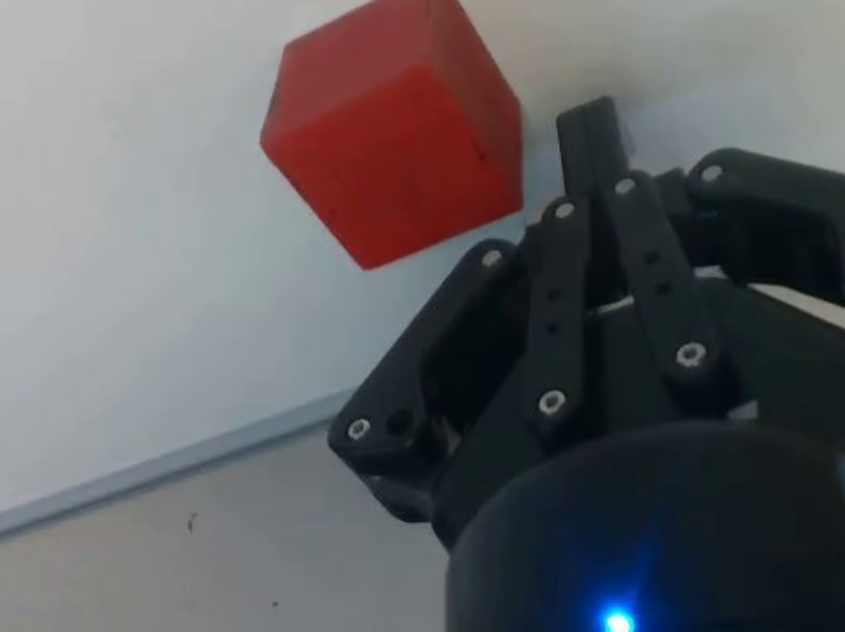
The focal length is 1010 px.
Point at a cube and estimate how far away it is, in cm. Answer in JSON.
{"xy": [397, 121], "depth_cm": 24.5}
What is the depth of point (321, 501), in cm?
45.8
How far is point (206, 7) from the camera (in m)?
0.279
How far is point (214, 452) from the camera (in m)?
0.419
